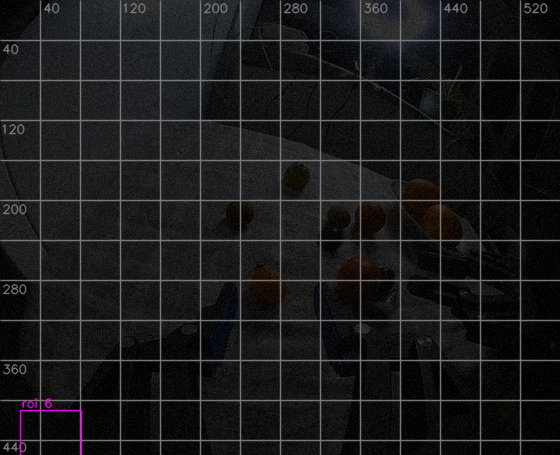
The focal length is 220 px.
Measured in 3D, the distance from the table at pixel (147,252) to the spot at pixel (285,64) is 60.1 cm.
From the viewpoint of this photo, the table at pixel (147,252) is 15.1 cm away.
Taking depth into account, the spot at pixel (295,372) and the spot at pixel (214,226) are 13.8 cm apart.
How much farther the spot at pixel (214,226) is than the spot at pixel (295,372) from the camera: 7.0 cm.
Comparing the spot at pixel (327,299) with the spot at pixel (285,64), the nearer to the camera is the spot at pixel (327,299).
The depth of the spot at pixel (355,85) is 50.2 cm.
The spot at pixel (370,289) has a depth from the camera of 15.6 cm.
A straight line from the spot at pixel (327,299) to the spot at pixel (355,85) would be 65.6 cm long.
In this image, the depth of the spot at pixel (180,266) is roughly 15.3 cm.
